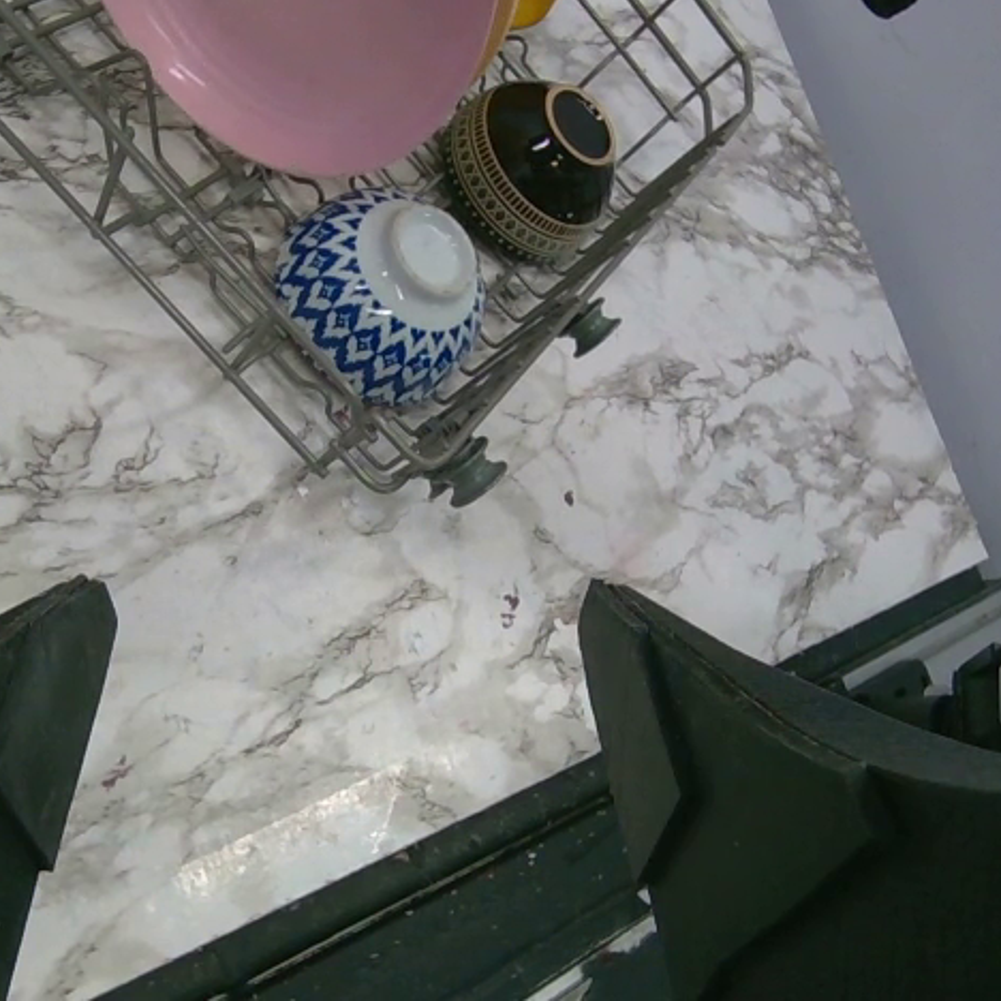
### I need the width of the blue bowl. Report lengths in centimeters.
I'd put it at 9.3 centimetres.

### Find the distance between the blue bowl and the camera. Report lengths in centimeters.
About 39.2 centimetres from the camera.

